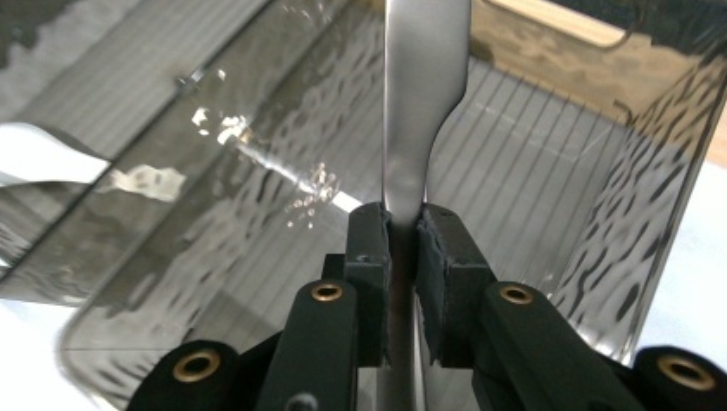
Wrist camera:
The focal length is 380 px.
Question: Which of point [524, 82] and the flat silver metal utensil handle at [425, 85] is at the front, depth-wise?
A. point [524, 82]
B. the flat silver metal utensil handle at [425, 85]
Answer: B

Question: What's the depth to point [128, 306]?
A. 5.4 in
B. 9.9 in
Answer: A

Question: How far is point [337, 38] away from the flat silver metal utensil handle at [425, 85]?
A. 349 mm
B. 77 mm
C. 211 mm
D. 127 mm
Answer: D

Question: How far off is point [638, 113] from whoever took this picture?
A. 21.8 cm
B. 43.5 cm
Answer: A

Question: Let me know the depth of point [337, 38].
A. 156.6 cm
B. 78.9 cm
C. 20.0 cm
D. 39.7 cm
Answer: C

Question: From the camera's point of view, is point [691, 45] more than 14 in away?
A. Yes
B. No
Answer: B

